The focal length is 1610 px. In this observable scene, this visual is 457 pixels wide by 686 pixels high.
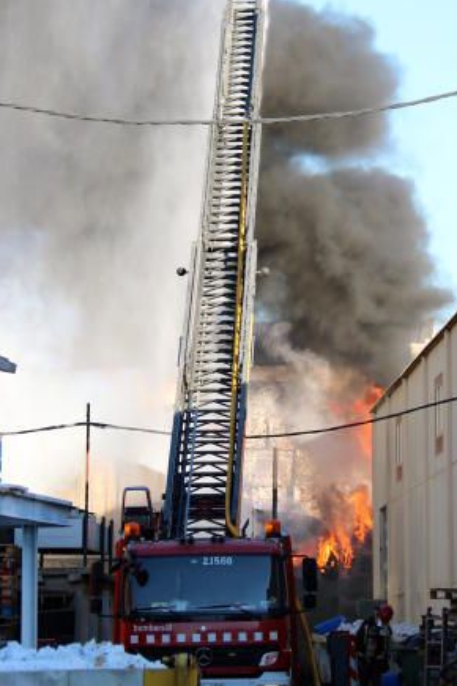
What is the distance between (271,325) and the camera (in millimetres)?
44888

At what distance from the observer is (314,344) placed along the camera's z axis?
44.9 m

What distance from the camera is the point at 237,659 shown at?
16331 millimetres

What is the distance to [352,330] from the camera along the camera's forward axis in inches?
1763

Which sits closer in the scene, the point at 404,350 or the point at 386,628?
the point at 386,628

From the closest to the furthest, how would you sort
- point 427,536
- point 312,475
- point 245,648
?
point 245,648
point 427,536
point 312,475

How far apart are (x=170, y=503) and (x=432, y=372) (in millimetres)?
12540

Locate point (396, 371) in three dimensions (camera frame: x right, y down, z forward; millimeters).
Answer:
(4825, 816, 46073)

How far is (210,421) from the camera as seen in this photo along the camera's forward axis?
2133cm

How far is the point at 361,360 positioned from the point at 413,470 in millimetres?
11569

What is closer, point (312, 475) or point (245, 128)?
point (245, 128)

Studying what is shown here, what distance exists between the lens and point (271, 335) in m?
45.3

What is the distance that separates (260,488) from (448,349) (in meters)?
34.0

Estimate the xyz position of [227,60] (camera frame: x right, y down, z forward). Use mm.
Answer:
(-14, -4969, 28221)

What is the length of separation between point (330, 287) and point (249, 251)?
21.2 meters

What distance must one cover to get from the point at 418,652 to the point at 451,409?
27.8 ft

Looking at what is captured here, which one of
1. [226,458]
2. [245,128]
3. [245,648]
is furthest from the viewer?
[245,128]

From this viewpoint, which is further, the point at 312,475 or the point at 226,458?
the point at 312,475

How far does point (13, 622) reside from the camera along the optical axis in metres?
25.4

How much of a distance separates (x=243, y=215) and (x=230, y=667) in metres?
9.28

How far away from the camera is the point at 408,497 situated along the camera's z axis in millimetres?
35064

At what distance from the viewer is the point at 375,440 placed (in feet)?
133

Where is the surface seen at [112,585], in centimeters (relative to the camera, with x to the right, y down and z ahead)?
(-133, 279, 1853)
